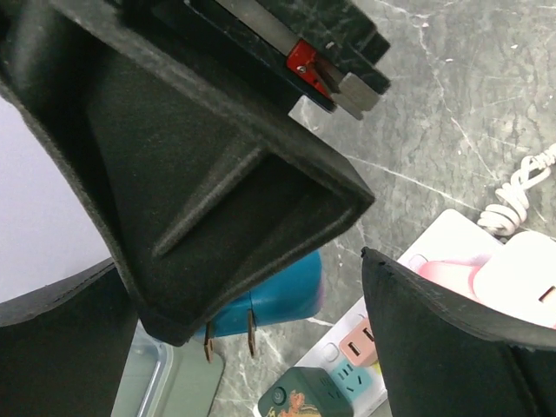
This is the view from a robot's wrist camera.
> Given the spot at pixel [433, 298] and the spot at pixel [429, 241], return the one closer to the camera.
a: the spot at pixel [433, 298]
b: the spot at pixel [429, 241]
a
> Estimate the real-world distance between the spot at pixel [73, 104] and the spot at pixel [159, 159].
0.7 in
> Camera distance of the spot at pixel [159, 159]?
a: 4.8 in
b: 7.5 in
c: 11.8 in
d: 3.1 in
d
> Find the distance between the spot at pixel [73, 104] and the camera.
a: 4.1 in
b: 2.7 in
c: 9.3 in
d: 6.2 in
b
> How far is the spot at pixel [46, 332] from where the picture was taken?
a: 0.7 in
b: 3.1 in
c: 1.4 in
b
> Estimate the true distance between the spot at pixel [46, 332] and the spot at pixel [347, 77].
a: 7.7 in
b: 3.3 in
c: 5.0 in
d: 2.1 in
b
